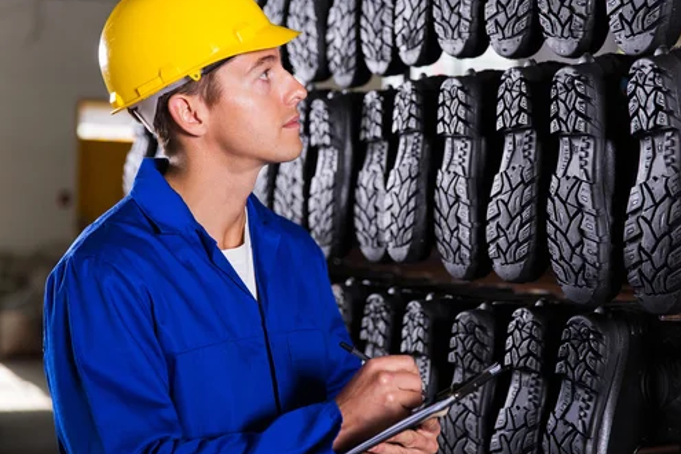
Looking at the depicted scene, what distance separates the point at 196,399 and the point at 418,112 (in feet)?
3.73

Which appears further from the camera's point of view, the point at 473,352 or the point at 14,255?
the point at 14,255

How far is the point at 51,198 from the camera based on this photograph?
1129 centimetres

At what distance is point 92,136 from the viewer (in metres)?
11.5

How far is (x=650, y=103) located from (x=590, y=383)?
1.79ft

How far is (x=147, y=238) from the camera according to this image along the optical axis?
4.81ft

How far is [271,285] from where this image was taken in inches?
62.9

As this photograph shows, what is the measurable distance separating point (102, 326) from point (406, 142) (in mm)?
1220

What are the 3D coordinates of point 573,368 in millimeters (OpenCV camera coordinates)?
(457, 277, 1971)

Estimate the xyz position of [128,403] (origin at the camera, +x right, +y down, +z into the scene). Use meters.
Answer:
(-0.29, 0.24, 1.34)

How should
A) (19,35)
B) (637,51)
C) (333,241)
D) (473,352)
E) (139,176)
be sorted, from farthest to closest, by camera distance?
(19,35) > (333,241) > (473,352) > (637,51) > (139,176)

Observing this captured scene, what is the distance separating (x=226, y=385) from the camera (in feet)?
4.88

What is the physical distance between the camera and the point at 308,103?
275cm

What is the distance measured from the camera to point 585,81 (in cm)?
191

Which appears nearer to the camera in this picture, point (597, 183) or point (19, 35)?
point (597, 183)

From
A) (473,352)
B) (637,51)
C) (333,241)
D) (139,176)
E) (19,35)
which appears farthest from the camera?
(19,35)

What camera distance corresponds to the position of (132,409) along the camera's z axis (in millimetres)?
1339

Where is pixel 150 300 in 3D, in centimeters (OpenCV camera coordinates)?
(-27, 11, 142)

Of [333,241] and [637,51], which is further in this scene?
[333,241]

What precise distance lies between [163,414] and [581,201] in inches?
37.6

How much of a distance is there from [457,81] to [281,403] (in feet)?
3.16

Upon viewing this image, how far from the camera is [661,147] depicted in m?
1.79

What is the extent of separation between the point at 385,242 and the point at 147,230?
1098 mm
